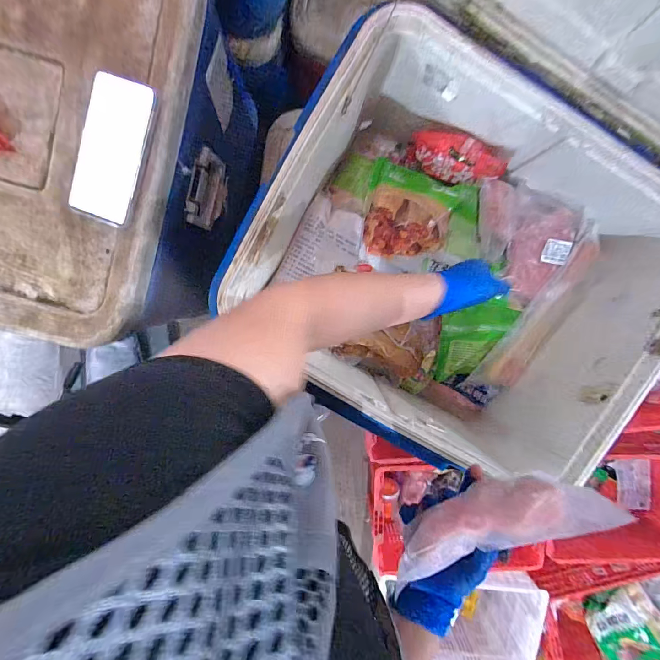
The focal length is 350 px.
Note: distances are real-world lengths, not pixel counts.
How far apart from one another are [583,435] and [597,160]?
0.42m

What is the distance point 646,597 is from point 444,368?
1.72 m

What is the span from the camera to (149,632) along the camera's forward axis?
8.0 cm

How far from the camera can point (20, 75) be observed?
43.2cm

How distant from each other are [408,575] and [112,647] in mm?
376

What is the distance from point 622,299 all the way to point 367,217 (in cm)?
46.6

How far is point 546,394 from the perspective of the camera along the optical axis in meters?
0.67

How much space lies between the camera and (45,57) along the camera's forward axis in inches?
16.89

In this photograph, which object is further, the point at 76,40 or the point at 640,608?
the point at 640,608

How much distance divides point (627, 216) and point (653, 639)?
186.7cm

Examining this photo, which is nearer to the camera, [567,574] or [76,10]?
[76,10]

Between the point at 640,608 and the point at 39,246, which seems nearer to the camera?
the point at 39,246

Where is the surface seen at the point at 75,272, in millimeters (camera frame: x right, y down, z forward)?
(-326, -74, 453)

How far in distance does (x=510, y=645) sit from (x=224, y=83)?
2116 mm

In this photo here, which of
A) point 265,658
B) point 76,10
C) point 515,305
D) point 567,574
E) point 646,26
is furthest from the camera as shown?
point 567,574

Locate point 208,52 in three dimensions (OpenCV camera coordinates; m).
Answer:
(-0.161, -0.368, 0.467)

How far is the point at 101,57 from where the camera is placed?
42.7cm

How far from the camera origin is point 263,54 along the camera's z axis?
771mm

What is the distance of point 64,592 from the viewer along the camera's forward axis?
6.9cm

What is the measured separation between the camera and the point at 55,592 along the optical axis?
6.8cm

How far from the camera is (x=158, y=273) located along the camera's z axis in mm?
502

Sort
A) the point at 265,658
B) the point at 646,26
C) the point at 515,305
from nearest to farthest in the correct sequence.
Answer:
the point at 265,658 < the point at 646,26 < the point at 515,305

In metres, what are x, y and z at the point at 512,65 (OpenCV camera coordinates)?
(0.239, -0.345, 0.461)
